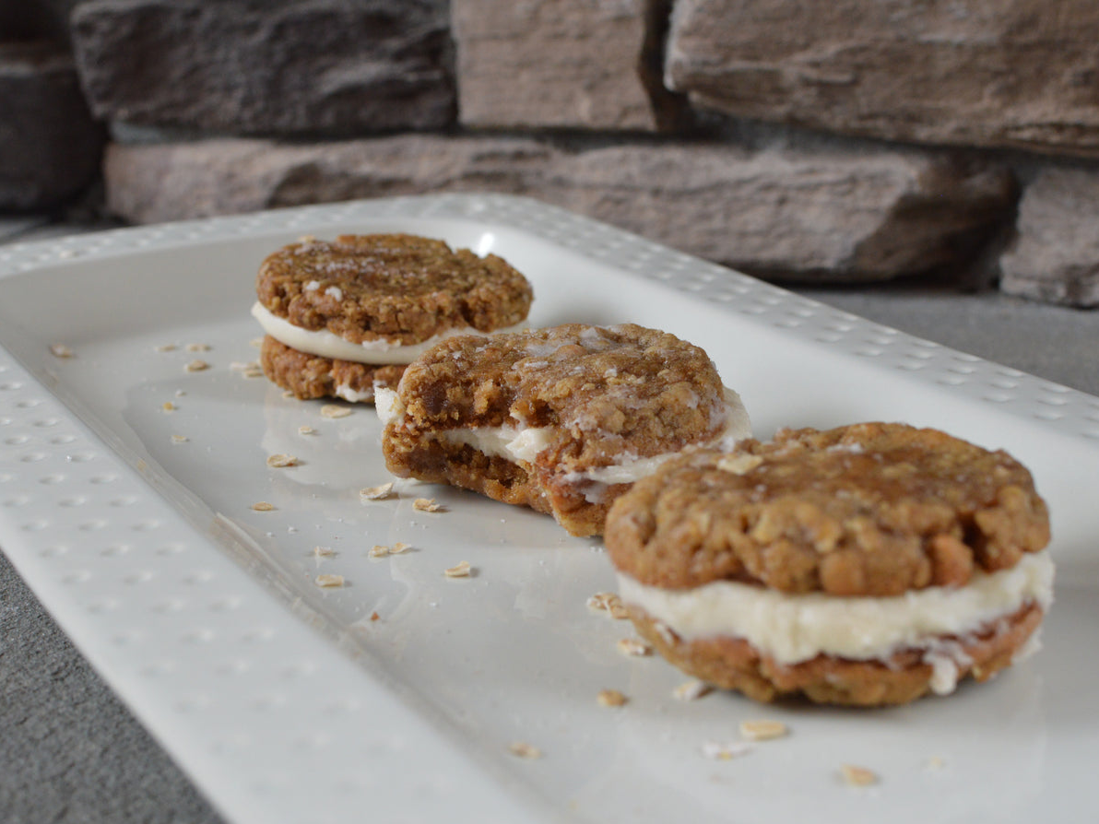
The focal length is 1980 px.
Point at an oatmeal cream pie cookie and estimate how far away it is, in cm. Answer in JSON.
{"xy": [838, 564], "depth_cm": 33.1}
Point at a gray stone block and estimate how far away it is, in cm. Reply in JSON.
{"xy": [611, 188], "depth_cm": 69.4}
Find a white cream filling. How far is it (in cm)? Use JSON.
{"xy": [851, 614], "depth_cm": 33.4}
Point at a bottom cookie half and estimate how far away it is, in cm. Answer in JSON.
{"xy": [845, 670], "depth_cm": 33.6}
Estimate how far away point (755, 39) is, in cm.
62.2
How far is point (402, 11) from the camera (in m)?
0.712
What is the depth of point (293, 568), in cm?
41.4
